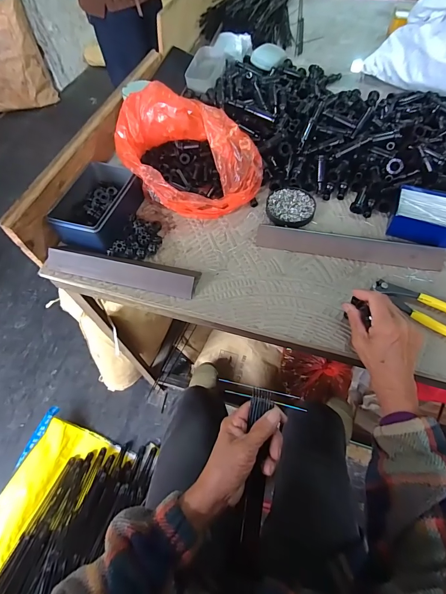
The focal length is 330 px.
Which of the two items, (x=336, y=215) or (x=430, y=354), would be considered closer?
(x=430, y=354)

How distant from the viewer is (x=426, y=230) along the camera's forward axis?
51.3 centimetres

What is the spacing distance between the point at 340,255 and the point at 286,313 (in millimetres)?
139

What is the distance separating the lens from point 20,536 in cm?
106.8

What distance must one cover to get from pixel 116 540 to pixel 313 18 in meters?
1.37

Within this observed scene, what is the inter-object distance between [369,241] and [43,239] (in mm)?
522

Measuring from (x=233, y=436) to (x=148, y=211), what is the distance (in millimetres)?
405

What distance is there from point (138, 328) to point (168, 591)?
1.866 ft

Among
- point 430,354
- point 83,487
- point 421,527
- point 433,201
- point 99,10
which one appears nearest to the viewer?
point 421,527

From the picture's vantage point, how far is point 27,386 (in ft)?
4.28

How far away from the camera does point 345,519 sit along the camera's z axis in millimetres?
512

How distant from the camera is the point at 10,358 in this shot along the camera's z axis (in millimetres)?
1371

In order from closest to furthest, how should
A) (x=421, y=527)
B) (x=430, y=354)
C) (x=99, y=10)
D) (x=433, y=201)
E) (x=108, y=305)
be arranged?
1. (x=421, y=527)
2. (x=430, y=354)
3. (x=433, y=201)
4. (x=108, y=305)
5. (x=99, y=10)

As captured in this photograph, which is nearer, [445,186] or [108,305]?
[445,186]

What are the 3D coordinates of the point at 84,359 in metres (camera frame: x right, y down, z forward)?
(-0.546, 0.241, 1.341)

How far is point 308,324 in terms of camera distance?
0.46 meters

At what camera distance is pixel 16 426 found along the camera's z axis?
1249 mm

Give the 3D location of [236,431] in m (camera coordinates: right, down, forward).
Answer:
(0.016, 0.152, 0.390)

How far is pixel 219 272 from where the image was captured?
0.52 m

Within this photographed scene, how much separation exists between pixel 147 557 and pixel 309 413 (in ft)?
1.13

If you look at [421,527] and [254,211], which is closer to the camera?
[421,527]

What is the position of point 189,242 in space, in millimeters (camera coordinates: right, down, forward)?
(-56, -94, 553)

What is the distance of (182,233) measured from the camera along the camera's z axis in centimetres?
56.5
